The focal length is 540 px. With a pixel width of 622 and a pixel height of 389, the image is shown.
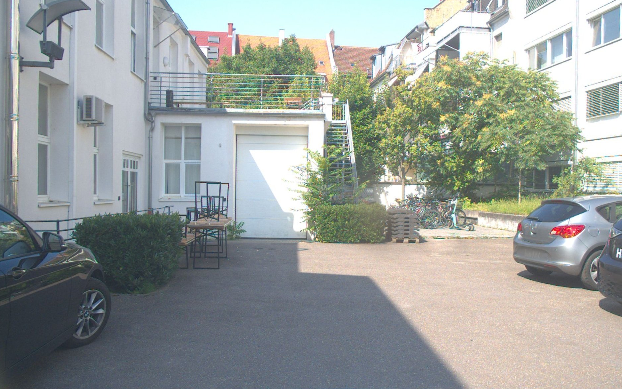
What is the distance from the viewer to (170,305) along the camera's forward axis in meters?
6.87

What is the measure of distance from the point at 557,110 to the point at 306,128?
48.2 ft

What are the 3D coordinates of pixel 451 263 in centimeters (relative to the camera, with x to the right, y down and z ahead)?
(309, 144, 1177)

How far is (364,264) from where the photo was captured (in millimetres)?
11178

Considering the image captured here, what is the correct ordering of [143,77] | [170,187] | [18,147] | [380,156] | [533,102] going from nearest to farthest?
[18,147] → [143,77] → [170,187] → [533,102] → [380,156]

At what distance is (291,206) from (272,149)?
1975mm

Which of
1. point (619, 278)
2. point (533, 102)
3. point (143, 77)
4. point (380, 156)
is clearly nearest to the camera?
point (619, 278)

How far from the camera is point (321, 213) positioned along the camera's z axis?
15.8 metres

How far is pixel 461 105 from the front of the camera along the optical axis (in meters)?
27.9

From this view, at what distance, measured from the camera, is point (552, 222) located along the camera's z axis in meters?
8.92

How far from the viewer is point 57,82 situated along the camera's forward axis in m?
11.2

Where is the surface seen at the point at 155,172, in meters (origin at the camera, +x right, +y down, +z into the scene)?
(-5.06, -0.68, 17.57)

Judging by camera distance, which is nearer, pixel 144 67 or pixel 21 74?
pixel 21 74

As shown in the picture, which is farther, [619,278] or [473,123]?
[473,123]

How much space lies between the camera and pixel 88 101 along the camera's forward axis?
11917 mm

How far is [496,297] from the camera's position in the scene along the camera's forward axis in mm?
7831

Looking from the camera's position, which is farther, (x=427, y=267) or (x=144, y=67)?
(x=144, y=67)

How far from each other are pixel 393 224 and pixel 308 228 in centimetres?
270

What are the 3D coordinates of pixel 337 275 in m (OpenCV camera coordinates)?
(0.47, 1.37, 9.54)

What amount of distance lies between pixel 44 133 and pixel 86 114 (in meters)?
0.93

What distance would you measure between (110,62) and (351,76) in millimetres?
18750

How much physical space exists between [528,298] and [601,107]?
18.6 meters

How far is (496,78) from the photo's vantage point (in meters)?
24.8
